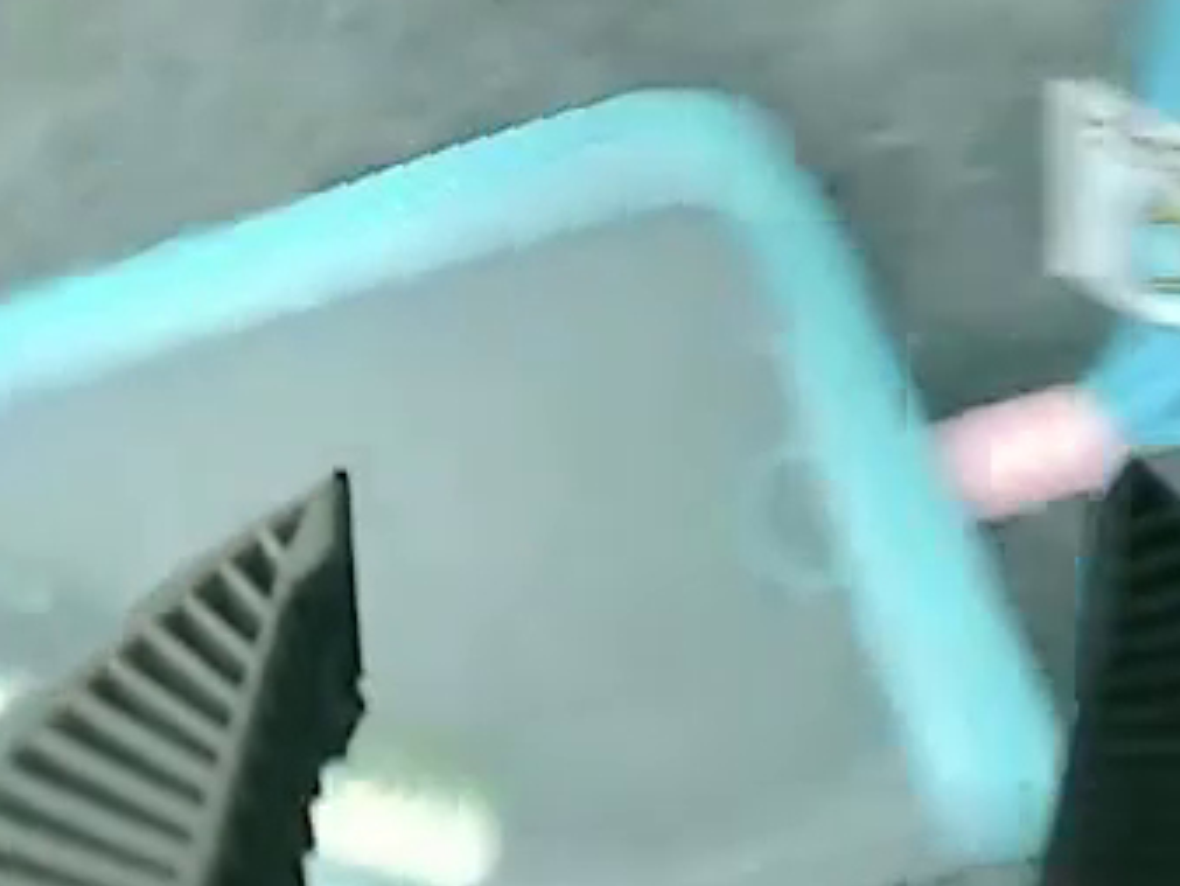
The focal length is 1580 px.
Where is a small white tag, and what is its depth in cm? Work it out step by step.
Pixel: (1157, 197)
Opposite edges: (1136, 318), (1158, 116)
Span in the image = √((1158 - 1136)² + (318 - 116)²) = 203 px
True span ≈ 3.2 cm
Depth = focal length × true span / span in the image = 1580 × 3.2 / 203 = 24.9 cm
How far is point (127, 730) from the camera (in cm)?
9.8
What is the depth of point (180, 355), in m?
0.256
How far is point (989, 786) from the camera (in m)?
0.208
